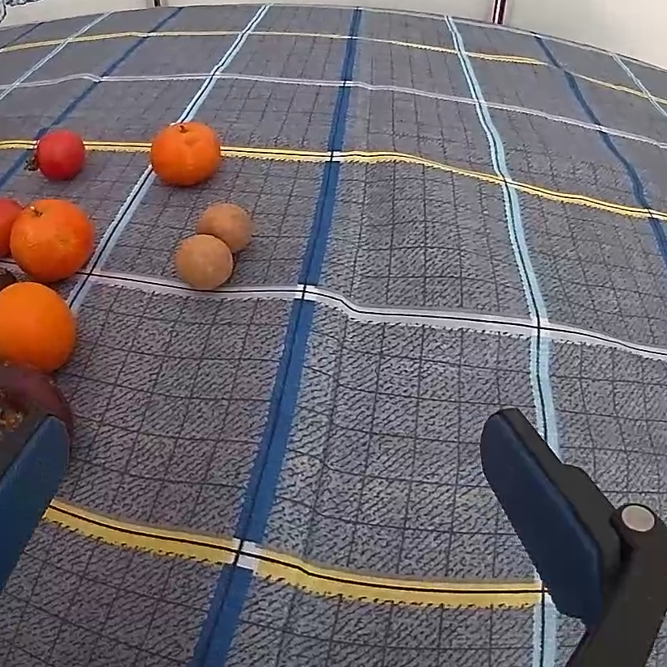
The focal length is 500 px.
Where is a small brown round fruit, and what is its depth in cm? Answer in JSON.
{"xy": [204, 263], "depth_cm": 20.8}
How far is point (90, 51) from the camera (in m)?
0.445
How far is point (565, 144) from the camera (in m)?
0.301
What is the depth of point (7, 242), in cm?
23.0
